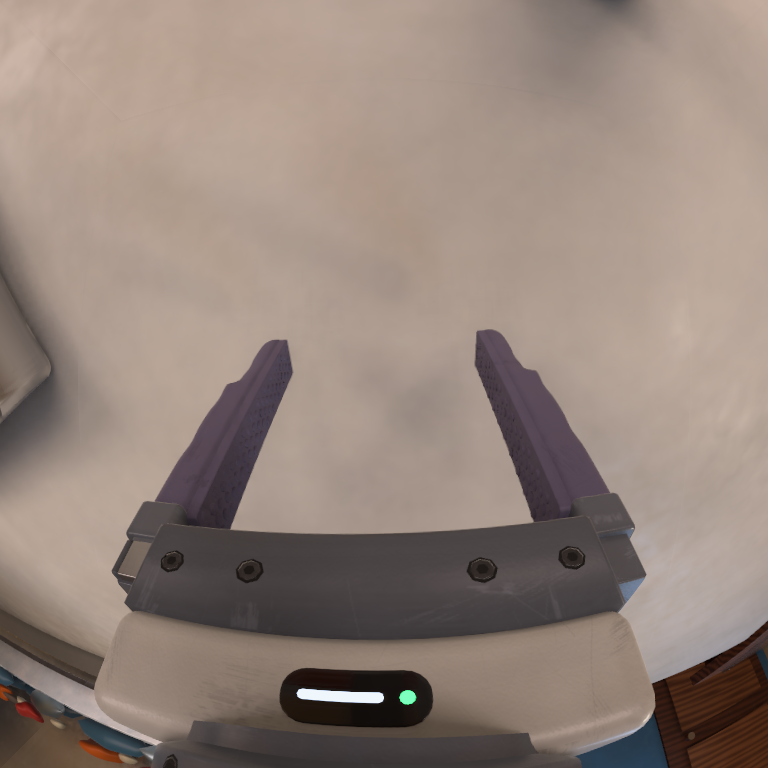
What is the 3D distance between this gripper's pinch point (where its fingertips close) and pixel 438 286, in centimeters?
4.6

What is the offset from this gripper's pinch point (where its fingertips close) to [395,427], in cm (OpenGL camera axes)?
(0.8, -4.0, -5.9)

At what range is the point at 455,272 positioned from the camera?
18.1 cm

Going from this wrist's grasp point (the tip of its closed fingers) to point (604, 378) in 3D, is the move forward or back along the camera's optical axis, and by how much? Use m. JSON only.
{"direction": "forward", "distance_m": 0.041}

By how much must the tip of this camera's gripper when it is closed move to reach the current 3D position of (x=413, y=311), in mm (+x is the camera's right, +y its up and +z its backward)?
(15, 22, -23)

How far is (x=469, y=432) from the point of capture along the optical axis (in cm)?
22.8

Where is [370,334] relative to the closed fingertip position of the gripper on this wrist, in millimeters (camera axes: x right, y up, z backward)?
(-6, 11, -30)

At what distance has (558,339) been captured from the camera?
197 millimetres

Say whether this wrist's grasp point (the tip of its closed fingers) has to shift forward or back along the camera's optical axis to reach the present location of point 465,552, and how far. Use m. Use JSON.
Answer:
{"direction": "back", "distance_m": 0.110}

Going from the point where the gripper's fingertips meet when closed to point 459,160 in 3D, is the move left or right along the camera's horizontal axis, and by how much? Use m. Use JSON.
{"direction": "right", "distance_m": 0.035}

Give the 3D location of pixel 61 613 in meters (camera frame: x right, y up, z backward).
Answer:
(-0.637, -0.453, -0.484)

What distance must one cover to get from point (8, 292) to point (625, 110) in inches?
15.30

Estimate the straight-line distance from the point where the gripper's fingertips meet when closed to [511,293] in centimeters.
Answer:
7.4

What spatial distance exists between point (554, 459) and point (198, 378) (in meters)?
0.20

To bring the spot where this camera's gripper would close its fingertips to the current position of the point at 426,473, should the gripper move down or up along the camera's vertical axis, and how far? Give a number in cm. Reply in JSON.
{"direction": "down", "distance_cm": 7.2}

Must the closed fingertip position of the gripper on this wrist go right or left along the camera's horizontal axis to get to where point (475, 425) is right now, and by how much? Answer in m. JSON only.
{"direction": "right", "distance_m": 0.055}

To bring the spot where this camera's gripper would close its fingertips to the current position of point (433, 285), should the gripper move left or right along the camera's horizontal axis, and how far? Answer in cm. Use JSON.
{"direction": "right", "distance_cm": 2.5}

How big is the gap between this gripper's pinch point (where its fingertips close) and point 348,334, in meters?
0.04

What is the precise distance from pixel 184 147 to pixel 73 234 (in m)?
0.09

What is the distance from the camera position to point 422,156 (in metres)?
0.15
